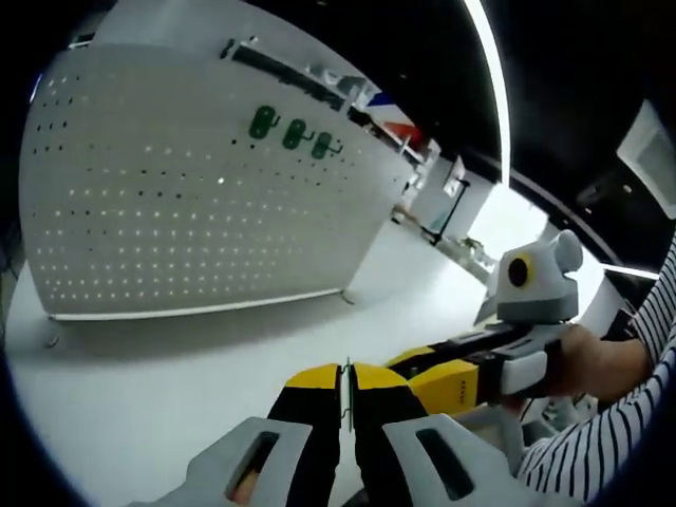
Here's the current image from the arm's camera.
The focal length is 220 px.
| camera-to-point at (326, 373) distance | 92 millimetres |
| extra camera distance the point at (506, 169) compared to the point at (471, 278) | 1801 millimetres |
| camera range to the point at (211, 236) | 273 millimetres |
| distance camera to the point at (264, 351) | 334 millimetres |
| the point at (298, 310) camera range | 465 millimetres |
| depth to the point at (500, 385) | 90 millimetres |
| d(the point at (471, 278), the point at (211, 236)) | 1848 millimetres |
